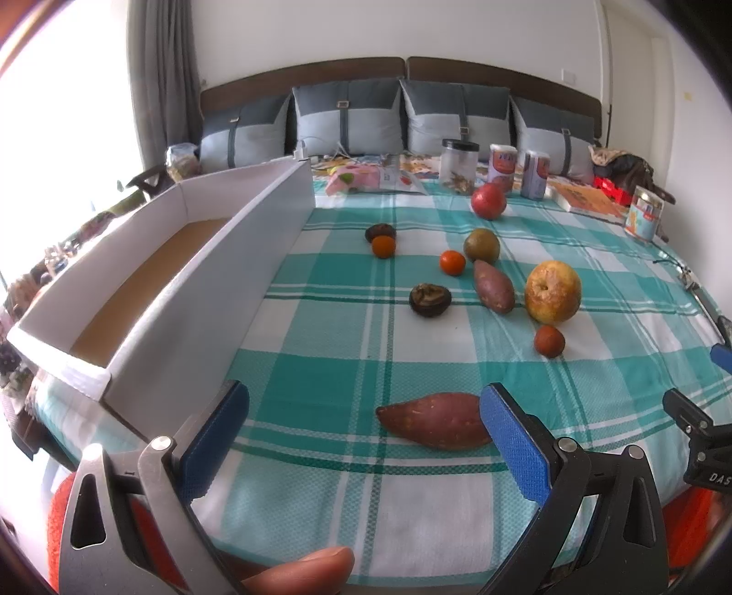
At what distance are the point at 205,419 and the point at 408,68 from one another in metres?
1.670

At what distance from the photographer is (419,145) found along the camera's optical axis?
121.4 centimetres

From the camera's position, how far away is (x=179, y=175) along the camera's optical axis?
1.160 metres

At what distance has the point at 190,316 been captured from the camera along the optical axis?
17.8 centimetres

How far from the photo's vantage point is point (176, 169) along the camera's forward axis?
1141 mm

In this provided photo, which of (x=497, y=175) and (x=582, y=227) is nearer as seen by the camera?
(x=582, y=227)

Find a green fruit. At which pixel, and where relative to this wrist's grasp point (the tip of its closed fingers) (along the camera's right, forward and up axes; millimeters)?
(481, 246), offset (147, 191, 104)

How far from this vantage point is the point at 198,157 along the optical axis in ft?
4.214

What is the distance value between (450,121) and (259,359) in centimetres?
136.7

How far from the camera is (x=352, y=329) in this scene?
270 mm

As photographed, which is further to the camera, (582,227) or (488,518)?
(582,227)

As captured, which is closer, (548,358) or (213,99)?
(548,358)

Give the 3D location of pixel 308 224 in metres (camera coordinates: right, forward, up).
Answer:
(-0.093, 0.462, 0.133)

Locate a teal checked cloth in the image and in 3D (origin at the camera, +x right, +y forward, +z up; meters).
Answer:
[347, 366], at (-0.012, 0.236, -0.054)

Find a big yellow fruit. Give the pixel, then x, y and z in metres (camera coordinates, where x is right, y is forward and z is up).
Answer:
(553,291), at (0.182, 0.226, 0.011)

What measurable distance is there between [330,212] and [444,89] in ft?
3.766

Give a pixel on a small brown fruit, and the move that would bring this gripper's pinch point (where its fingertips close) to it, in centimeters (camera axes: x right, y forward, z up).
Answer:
(549,339), offset (16.7, 8.2, 0.2)

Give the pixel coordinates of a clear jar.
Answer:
[458,166]

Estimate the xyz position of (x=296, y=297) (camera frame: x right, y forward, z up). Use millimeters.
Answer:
(-74, 311, 6)

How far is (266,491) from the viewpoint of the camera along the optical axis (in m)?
0.152

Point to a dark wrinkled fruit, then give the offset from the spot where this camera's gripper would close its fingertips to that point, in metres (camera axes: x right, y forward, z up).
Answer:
(428, 299), offset (0.064, 0.137, 0.038)

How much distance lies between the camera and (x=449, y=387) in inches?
8.38

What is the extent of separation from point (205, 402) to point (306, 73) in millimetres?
1670
